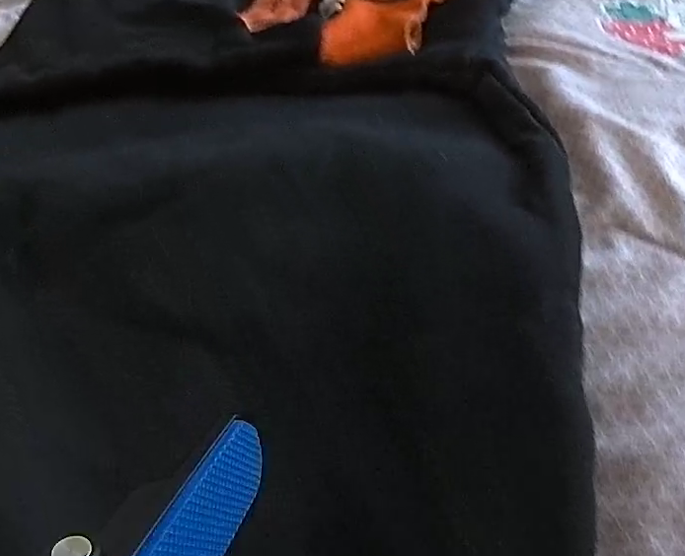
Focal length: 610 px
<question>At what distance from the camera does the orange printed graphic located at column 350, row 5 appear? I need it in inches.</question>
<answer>Estimated at 12.3 inches.</answer>
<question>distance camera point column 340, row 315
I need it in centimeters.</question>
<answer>18.7 centimeters or so.</answer>
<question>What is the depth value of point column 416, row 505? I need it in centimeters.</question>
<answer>The camera is 15.1 centimeters from point column 416, row 505.</answer>
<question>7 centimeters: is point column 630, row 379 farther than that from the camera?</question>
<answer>yes</answer>
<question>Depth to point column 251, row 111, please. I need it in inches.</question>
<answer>Depth: 11.1 inches.</answer>
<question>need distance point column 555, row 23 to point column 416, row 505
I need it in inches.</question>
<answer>Roughly 10.6 inches.</answer>
